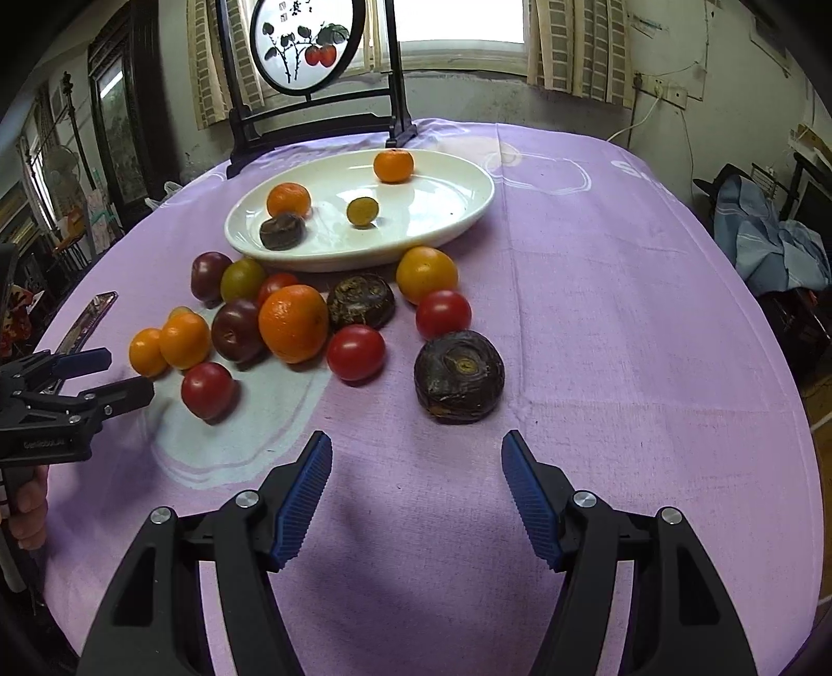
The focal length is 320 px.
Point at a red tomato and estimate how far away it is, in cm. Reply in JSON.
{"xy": [443, 313], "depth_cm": 16.5}
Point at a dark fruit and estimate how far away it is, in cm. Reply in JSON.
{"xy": [457, 369], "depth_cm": 14.4}
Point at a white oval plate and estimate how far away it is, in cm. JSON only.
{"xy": [446, 193], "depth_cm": 29.9}
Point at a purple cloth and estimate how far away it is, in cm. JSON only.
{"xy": [648, 378], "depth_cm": 14.9}
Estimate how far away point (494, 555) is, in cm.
10.7
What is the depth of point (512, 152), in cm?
38.6
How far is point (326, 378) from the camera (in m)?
0.170
